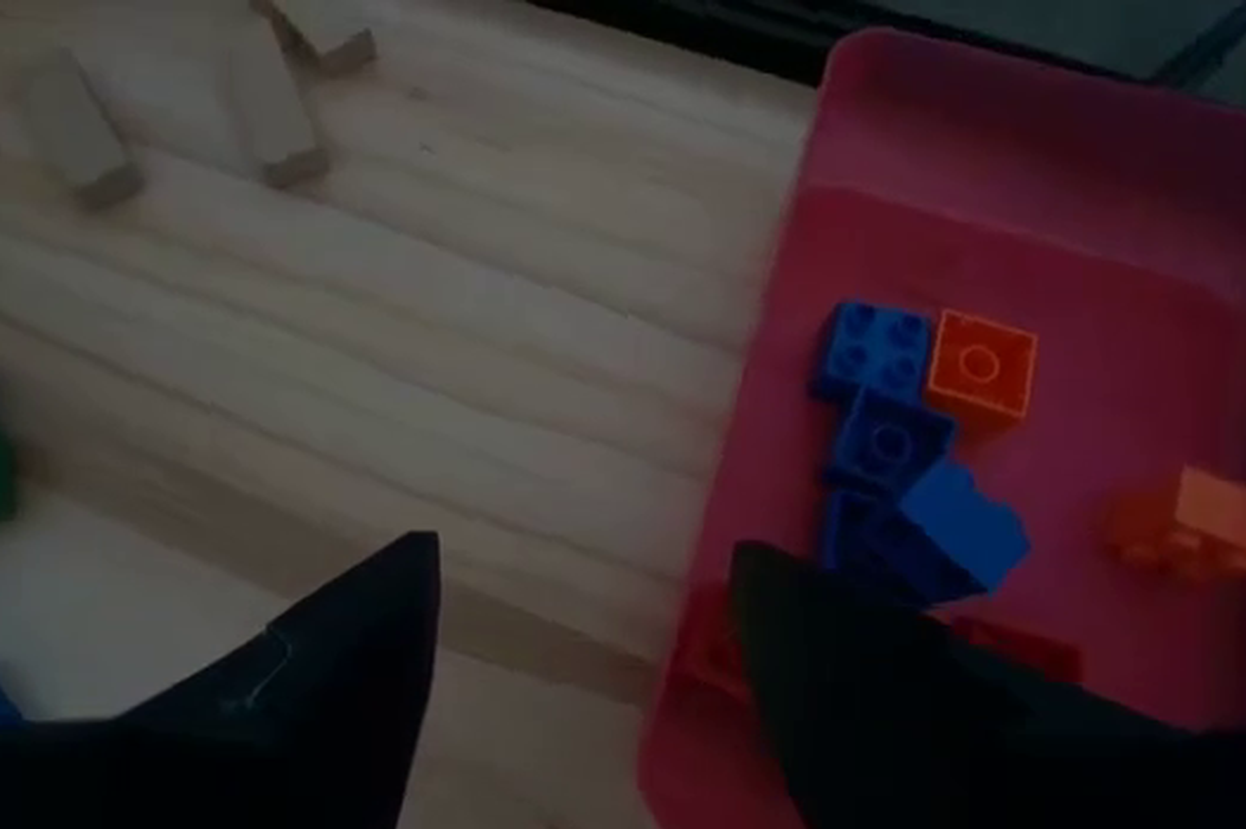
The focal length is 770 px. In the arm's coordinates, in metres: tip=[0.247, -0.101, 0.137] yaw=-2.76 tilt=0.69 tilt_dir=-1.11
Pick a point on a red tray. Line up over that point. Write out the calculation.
Red tray: at (1083, 261)
Where the gripper would land: (583, 633)
Gap right in the image ≈ 0.196 m
Gap up in the image ≈ 0.139 m
Image right, in the arm's axes = (cos(yaw), sin(yaw)) = (cos(-2.76), sin(-2.76)) = (-0.928, -0.372)
Image up, in the arm's axes = (-sin(yaw), cos(yaw)) = (0.372, -0.928)
Move = gap right × image right + gap up × image up = 0.196 × (-0.928, -0.372) + 0.139 × (0.372, -0.928) = (-0.130, -0.202) m
Target = tip + move = (0.247, -0.101) + (-0.130, -0.202) = (0.117, -0.303) m
Length of the move = √((-0.130)² + (-0.202)²) = 0.240 m
Already lined up (within 0.02 m)? 0.240 ≥ 0.02, so no
